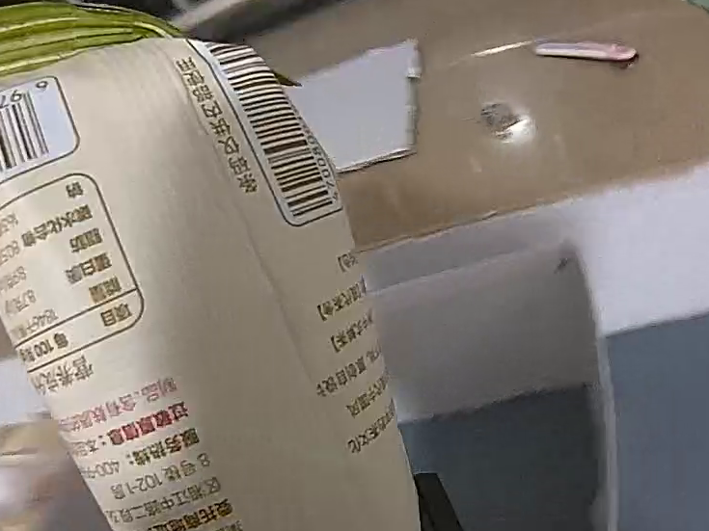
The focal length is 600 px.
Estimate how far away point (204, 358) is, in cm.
7.7
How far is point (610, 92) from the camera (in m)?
0.328
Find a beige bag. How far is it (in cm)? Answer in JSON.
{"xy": [200, 347], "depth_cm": 7.6}
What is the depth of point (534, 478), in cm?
31.5
